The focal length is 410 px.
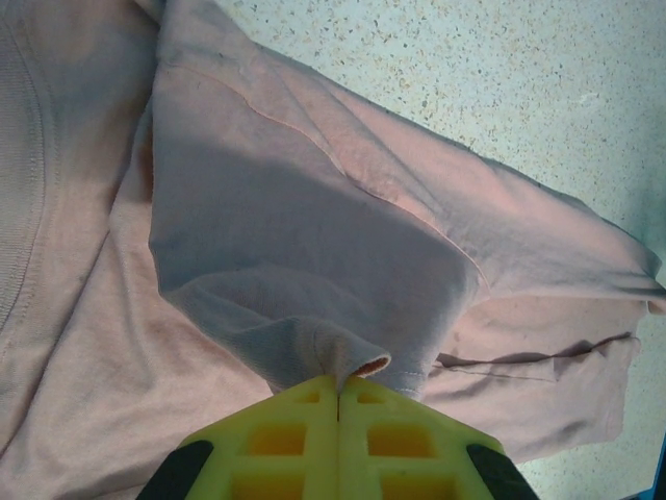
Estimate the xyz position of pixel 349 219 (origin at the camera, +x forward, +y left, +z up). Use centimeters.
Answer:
(22.9, -0.9, 1.7)

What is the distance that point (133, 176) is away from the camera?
18.0cm

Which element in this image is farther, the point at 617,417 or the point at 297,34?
the point at 617,417

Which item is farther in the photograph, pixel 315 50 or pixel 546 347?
pixel 546 347

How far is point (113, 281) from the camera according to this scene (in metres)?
0.18

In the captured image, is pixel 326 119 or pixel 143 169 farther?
pixel 326 119

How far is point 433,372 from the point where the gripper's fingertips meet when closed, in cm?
22.6

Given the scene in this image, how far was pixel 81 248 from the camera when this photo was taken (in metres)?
0.18

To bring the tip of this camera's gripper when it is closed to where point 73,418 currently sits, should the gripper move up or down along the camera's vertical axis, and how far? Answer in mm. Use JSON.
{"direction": "down", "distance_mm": 42}

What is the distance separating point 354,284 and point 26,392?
156 millimetres

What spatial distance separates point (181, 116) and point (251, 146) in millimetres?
35

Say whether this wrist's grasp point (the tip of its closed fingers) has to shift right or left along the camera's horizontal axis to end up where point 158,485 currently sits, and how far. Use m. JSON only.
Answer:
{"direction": "left", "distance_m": 0.025}

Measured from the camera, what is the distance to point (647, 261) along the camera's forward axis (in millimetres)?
448

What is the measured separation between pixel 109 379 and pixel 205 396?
4.8 centimetres

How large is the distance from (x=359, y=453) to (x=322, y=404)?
0.02 meters

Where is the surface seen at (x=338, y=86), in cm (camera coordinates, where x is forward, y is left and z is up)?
(23.4, -0.3, 9.4)

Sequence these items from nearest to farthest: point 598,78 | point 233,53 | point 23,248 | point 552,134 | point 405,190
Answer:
point 23,248 < point 233,53 < point 405,190 < point 552,134 < point 598,78

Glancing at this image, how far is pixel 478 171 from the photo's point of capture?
0.30 metres

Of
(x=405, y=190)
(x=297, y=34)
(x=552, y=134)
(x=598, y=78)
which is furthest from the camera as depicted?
(x=598, y=78)

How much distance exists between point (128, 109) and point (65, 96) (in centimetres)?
2.4

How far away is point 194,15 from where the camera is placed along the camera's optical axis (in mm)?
178

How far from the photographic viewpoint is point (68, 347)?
17.7cm

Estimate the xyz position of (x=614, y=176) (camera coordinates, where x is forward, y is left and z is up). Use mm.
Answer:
(430, -302, 78)

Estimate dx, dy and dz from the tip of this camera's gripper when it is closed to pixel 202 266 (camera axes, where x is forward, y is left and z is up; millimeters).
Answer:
(84, 58, 27)

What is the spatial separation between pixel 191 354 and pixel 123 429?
0.153 ft

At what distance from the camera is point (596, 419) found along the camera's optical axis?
47.7 cm

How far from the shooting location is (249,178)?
0.20 metres
